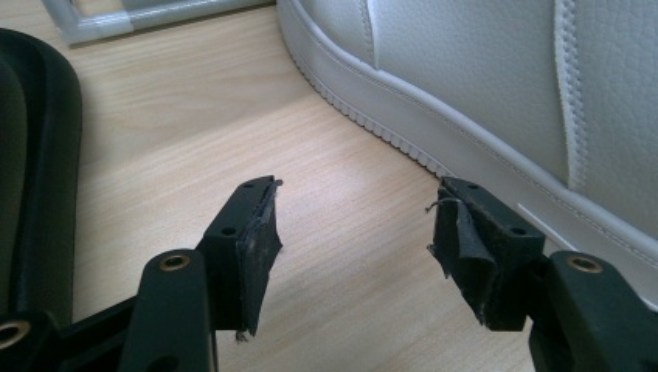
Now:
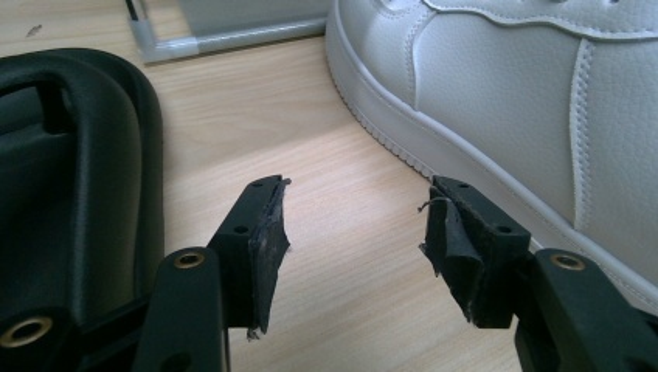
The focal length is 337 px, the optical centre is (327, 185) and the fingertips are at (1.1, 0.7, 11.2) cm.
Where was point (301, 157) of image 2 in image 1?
[253, 136]
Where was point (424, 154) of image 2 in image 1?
[392, 120]
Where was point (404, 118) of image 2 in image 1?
[364, 80]
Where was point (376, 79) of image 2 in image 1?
[330, 39]
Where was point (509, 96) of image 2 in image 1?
[481, 37]
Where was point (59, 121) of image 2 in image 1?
out of view
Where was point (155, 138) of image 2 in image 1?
[70, 124]
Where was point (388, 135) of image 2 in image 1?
[350, 104]
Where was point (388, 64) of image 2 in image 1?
[342, 18]
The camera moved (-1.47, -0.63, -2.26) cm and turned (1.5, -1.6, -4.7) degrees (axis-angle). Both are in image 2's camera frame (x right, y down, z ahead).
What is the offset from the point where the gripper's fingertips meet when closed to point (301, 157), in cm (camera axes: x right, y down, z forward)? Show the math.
Match in image 1: (253, 136)
Lens distortion: small
Corrected for the turn = (253, 136) rotated by (-1.5, 1.6, 4.7) degrees = (267, 140)
Shift in x = 267 - 301 = -34 px
Pixels from centre = 267 - 327 = -60 px
Depth = (focal length * move right - pixels from centre * move ahead) / shift = (337 * (-1.47) - (-60) * (-2.26)) / (-34) = (-495.39 - 135.6) / (-34) = -630.99 / (-34) = 18.6 cm
Right of the camera = (x - centre x) * depth / focal length = (301 - 327) * 18.6 / 337 = -1.4 cm
Down from the camera = (y - centre y) * depth / focal length = (157 - 185) * 18.6 / 337 = -1.5 cm
From the fingertips = (right, down, depth) - fingertips = (-1.4, -1.5, 18.6) - (1.1, 0.7, 11.2) = (-2.5, -2.2, 7.4) cm
Would the fingertips close on that exact spot? no
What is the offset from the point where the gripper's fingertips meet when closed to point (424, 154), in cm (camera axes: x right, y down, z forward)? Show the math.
Match in image 1: (392, 120)
Lens distortion: small
Corrected for the turn = (392, 120) rotated by (-1.5, 1.6, 4.7) degrees = (406, 135)
Shift in y = 135 - 154 = -19 px
Pixels from centre = 135 - 185 = -50 px
Depth = (focal length * move down - pixels from centre * move ahead) / shift = (337 * (-0.63) - (-50) * (-2.26)) / (-19) = (-212.31 - 113) / (-19) = -325.31 / (-19) = 17.1 cm
Right of the camera = (x - centre x) * depth / focal length = (424 - 327) * 17.1 / 337 = 4.9 cm
Down from the camera = (y - centre y) * depth / focal length = (154 - 185) * 17.1 / 337 = -1.6 cm
From the fingertips = (right, down, depth) - fingertips = (4.9, -1.6, 17.1) - (1.1, 0.7, 11.2) = (3.8, -2.3, 5.9) cm
Would the fingertips close on that exact spot? no
